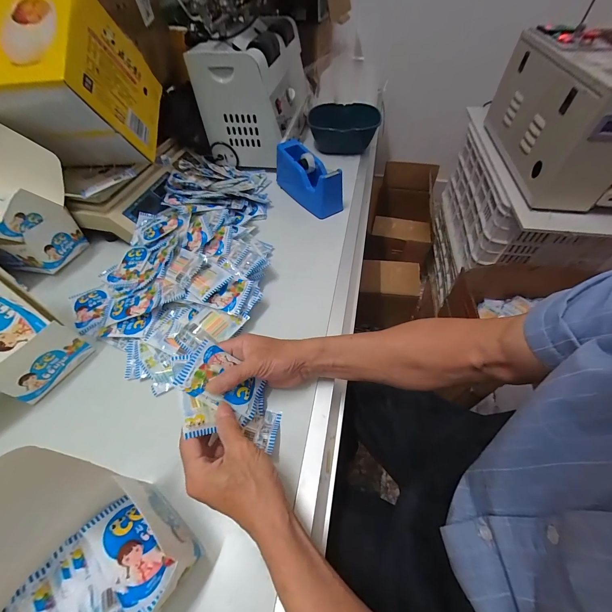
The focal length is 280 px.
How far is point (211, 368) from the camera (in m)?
0.350
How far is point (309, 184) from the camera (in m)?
0.635
